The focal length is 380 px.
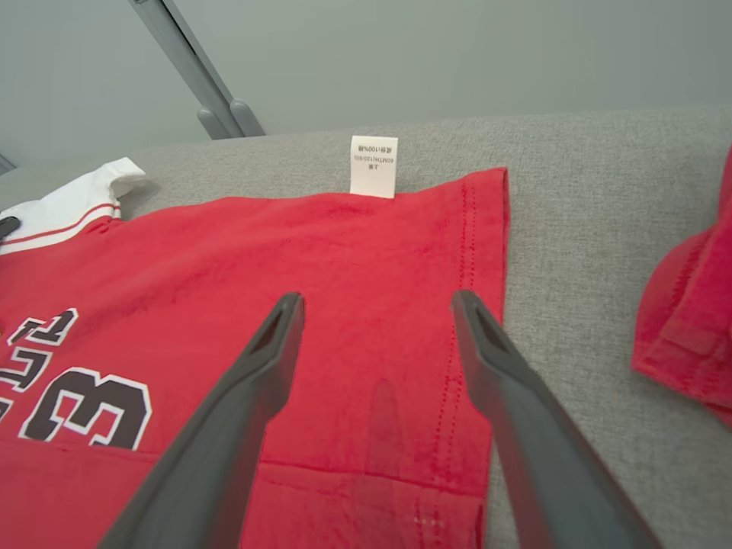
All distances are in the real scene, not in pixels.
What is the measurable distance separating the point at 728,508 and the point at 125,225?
0.310 meters

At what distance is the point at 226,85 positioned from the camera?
617 millimetres

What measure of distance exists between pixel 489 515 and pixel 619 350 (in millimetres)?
69

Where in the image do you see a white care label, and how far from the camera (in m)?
(374, 166), 0.192 m

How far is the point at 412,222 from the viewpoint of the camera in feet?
0.588

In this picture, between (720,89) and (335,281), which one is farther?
(720,89)

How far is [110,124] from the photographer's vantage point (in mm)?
760

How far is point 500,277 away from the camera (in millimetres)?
151

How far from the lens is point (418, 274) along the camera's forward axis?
0.163 meters

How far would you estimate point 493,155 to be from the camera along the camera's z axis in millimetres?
212

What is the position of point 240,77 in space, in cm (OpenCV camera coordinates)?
(-20.2, -31.8, 59.9)

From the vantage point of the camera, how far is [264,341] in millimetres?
88

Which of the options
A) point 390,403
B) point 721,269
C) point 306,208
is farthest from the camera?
point 306,208

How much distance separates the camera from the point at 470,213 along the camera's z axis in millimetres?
165

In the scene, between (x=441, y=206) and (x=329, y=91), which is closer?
(x=441, y=206)

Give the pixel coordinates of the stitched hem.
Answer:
(484, 249)

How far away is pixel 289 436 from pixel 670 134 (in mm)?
232

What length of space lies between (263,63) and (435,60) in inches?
10.37

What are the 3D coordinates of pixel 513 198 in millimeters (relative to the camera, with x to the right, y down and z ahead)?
(73, -37, 185)
